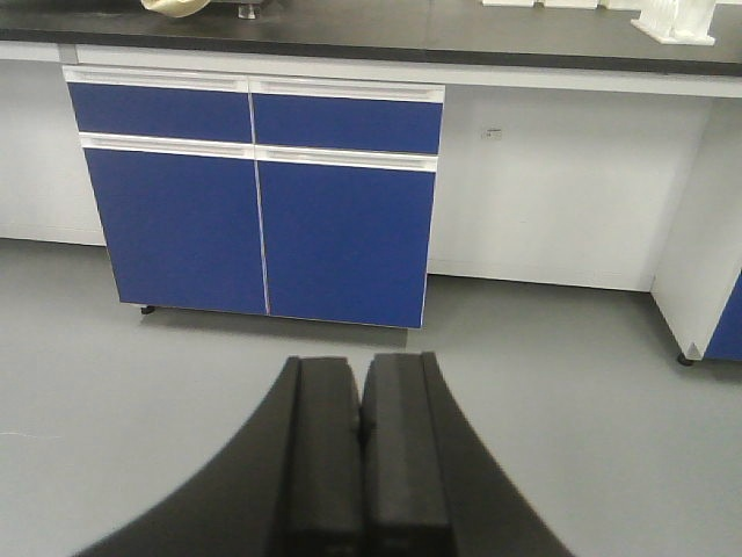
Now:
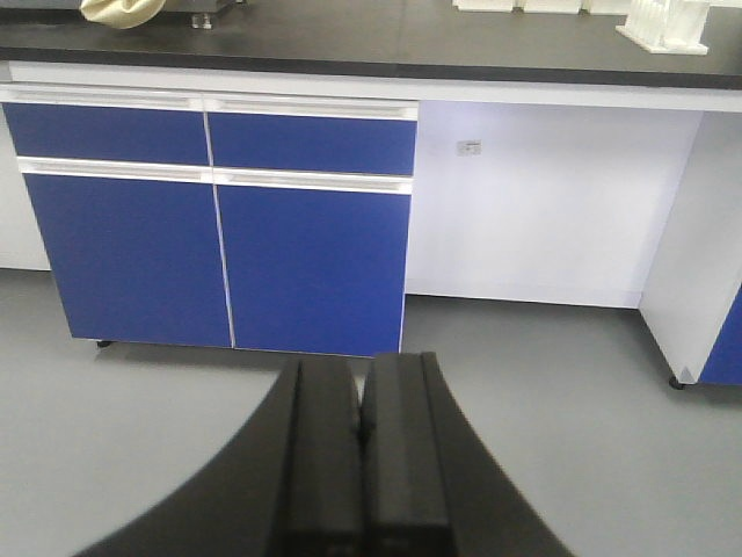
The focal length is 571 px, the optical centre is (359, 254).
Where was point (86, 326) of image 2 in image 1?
[133, 292]
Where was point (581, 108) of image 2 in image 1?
[598, 97]
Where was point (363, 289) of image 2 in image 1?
[388, 261]
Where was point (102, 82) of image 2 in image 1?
[159, 65]
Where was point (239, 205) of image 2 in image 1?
[277, 180]
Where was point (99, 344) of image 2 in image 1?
[144, 309]
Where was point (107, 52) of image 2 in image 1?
[164, 38]
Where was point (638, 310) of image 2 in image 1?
[650, 293]
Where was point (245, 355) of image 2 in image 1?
[278, 322]
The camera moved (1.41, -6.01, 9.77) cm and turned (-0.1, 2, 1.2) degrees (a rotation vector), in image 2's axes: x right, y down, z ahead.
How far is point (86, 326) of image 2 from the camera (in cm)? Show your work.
In image 1: (133, 292)
Lens distortion: small
Corrected for the turn = (133, 292) rotated by (0.1, -2, -1.2) degrees = (110, 297)
Shift in y = 297 - 326 = -29 px
Pixels from centre = 297 - 254 = 43 px
Depth = (focal length · move down - pixels from centre · move ahead) / shift = (571 · (-6.01) - 43 · 9.77) / (-29) = (-3431.71 - 420.11) / (-29) = -3851.82 / (-29) = 132.8 cm
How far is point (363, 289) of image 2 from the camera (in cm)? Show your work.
In image 1: (388, 261)
Lens distortion: small
Corrected for the turn = (388, 261) rotated by (0.1, -2, -1.2) degrees = (368, 260)
Shift in y = 260 - 289 = -29 px
Pixels from centre = 260 - 254 = 6 px
Depth = (focal length · move down - pixels from centre · move ahead) / shift = (571 · (-6.01) - 6 · 9.77) / (-29) = (-3431.71 - 58.62) / (-29) = -3490.33 / (-29) = 120.4 cm
